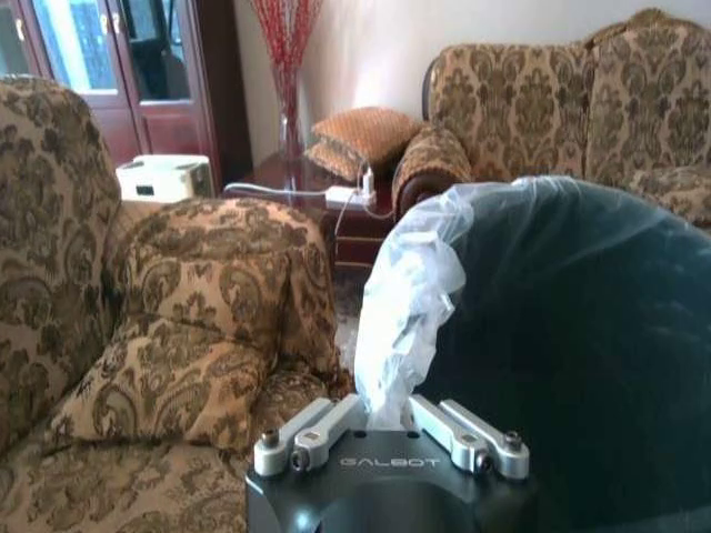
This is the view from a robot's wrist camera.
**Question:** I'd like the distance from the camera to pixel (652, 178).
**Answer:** Around 1.51 m.

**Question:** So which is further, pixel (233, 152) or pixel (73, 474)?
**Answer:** That would be pixel (233, 152).

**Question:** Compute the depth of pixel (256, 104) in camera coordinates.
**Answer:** About 2.24 m from the camera.

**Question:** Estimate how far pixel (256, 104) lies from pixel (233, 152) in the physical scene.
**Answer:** ~0.31 m

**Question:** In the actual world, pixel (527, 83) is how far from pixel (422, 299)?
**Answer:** Somewhere around 1.85 m.

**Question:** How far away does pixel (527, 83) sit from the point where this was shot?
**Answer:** It's about 1.70 m away.

